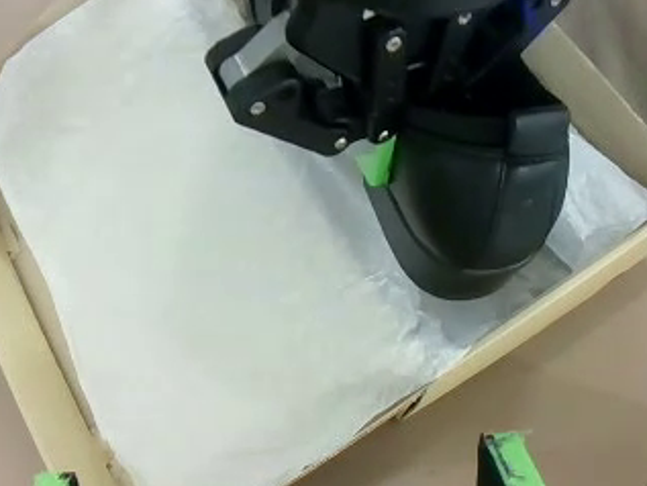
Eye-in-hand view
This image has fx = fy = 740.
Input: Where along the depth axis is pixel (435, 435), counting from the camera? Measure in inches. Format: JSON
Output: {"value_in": 17.4}
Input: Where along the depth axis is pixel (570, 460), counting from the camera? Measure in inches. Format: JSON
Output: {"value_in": 16.8}
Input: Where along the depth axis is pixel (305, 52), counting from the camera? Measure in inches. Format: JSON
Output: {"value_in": 8.1}
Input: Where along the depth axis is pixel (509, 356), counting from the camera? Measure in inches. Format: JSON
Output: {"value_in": 18.1}
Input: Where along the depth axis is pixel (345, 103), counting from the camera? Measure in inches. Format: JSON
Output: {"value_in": 9.4}
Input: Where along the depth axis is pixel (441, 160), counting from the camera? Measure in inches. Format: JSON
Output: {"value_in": 10.4}
